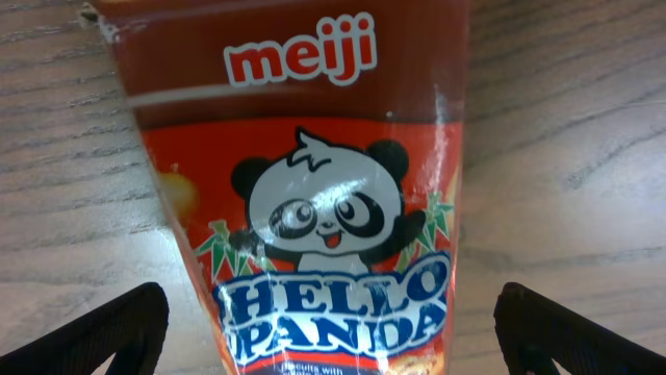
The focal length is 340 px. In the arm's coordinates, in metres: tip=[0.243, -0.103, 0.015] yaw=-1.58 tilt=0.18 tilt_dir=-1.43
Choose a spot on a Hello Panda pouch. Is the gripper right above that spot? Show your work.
Hello Panda pouch: at (295, 94)
Where the gripper would land: (329, 309)
Offset right in the image ≈ -0.009 m
Offset up in the image ≈ 0.062 m
Image right, in the arm's axes = (cos(yaw), sin(yaw)) = (cos(-1.58), sin(-1.58)) = (-0.009, -1.000)
Image up, in the arm's axes = (-sin(yaw), cos(yaw)) = (1.000, -0.009)
Move = offset right × image right + offset up × image up = -0.009 × (-0.009, -1.000) + 0.062 × (1.000, -0.009) = (0.062, 0.008) m
Target = tip + move = (0.243, -0.103) + (0.062, 0.008) = (0.305, -0.095) m
Length of the move = √(0.062² + 0.008²) = 0.063 m
Lined up (within 0.02 m)? 0.063 ≥ 0.02, so no
